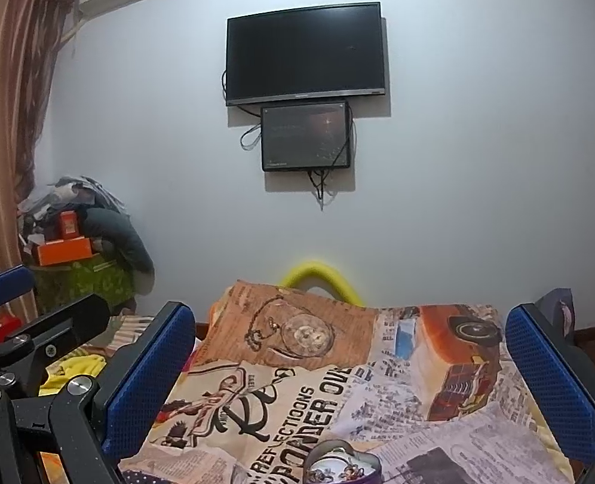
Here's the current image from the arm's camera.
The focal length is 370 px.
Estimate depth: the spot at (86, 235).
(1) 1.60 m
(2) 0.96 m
1

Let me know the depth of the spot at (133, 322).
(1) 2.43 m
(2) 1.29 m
2

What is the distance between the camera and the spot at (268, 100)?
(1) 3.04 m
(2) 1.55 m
2

